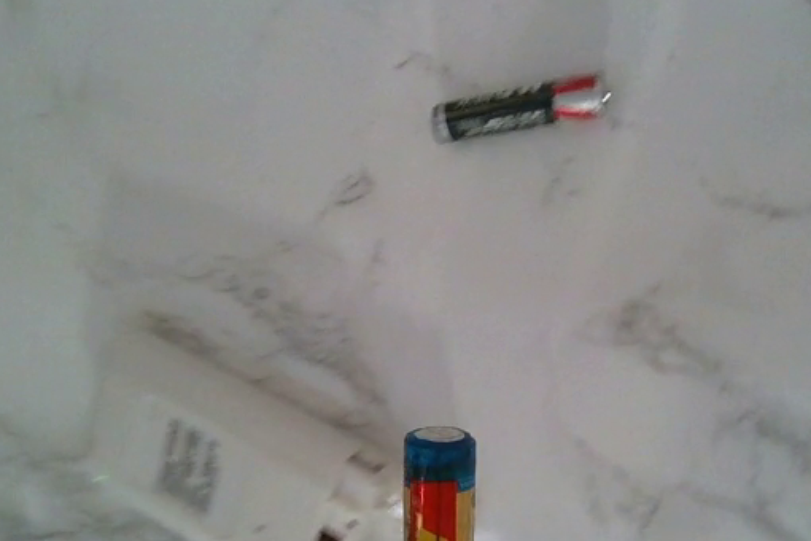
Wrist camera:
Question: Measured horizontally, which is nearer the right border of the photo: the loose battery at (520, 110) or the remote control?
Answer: The loose battery

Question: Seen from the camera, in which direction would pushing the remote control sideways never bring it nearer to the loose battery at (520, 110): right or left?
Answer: Left

